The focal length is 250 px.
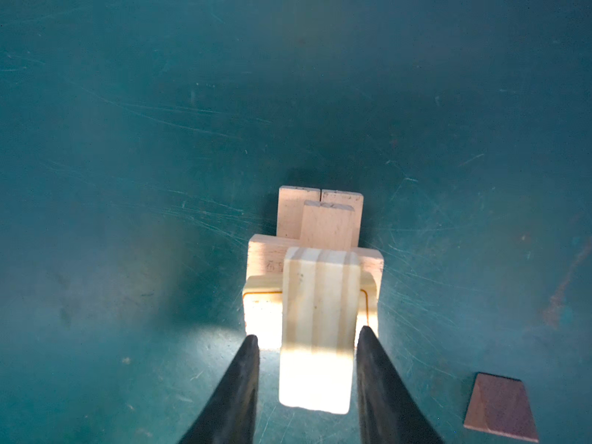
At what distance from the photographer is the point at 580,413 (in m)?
0.17

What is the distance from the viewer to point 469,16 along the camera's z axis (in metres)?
0.13

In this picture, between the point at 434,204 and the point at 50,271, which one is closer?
the point at 434,204

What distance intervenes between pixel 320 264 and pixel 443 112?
0.12 meters

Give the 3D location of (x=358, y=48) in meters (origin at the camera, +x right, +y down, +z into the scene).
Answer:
(0.036, -0.094, 0.138)

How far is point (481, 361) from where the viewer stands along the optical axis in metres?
0.17

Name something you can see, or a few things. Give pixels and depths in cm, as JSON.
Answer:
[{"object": "top bar", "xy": [317, 307], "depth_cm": 8.7}]

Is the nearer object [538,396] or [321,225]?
[321,225]

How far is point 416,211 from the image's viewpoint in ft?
0.51

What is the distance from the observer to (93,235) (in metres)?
0.18

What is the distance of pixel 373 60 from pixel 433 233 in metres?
0.10

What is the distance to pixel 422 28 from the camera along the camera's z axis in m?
0.13

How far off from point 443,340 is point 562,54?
171 mm

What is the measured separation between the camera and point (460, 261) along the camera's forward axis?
159mm

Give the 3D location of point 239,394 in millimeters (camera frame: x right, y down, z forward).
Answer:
(-15, 42, 69)

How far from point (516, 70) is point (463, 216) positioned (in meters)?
0.08

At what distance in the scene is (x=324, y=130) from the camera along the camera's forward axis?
150 millimetres

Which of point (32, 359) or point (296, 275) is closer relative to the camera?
point (296, 275)
